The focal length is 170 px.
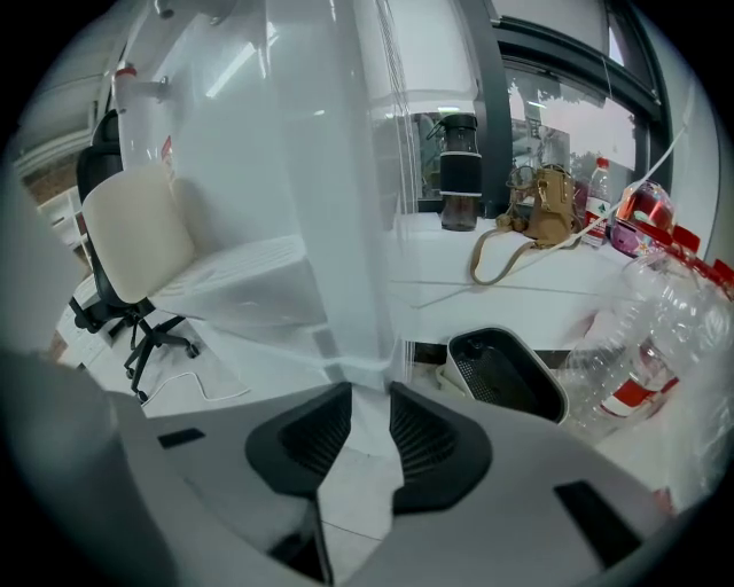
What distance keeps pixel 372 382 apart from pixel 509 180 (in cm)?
54.3

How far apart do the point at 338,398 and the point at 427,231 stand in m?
0.363

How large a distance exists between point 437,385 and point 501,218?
482mm

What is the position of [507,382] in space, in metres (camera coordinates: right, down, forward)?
(0.303, 0.188, 0.299)

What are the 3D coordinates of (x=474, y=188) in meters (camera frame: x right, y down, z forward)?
(0.214, -0.224, 0.289)

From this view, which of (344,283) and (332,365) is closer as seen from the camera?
(344,283)

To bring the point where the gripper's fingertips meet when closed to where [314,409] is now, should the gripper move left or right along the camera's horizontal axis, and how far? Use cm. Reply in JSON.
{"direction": "left", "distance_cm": 1.8}

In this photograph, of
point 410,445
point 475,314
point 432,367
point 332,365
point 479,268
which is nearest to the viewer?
point 410,445

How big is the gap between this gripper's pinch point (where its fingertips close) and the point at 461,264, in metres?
0.331

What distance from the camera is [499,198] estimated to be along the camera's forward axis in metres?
0.379

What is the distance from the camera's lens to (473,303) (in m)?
0.369

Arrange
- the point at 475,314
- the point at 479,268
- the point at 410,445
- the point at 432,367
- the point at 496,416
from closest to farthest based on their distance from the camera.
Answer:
the point at 496,416 < the point at 410,445 < the point at 479,268 < the point at 475,314 < the point at 432,367

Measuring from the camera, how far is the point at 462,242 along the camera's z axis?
0.323m

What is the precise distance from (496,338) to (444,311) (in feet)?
0.479

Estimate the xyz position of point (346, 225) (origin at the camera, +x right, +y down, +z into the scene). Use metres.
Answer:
(-0.009, -0.027, 0.061)

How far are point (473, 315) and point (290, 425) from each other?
1.418 ft

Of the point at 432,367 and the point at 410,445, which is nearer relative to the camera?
the point at 410,445

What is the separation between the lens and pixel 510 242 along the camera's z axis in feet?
0.957

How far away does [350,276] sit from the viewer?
0.071 meters

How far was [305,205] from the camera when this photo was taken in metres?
0.063

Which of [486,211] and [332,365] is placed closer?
[332,365]

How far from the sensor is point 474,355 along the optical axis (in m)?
0.358

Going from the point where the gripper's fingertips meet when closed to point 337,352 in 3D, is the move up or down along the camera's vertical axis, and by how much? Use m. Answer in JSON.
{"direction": "up", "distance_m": 0.020}

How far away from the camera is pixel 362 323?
0.274 feet

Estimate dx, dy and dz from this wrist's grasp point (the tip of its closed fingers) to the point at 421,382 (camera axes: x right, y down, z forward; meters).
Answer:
(0.160, 0.201, 0.367)

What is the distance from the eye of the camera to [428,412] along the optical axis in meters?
0.066

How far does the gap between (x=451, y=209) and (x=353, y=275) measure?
15.00 inches
